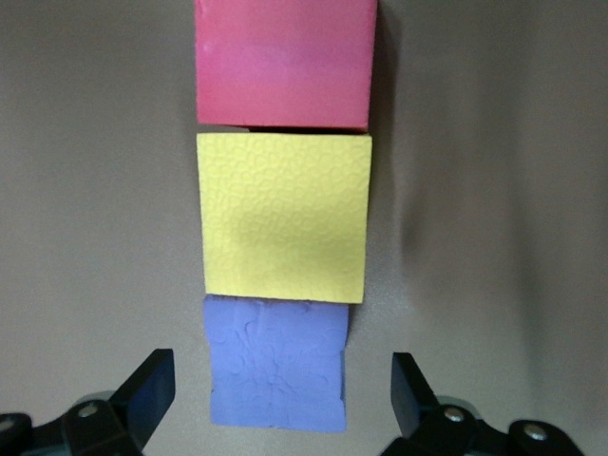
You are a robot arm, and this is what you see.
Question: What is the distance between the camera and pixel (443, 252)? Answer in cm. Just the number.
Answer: 19.5

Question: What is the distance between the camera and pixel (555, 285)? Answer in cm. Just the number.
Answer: 19.8

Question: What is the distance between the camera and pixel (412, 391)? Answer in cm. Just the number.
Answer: 12.0

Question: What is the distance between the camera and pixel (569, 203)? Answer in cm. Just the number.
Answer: 18.7

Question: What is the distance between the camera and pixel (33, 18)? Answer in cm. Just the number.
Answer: 17.1

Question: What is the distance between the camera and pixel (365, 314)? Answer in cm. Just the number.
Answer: 20.5

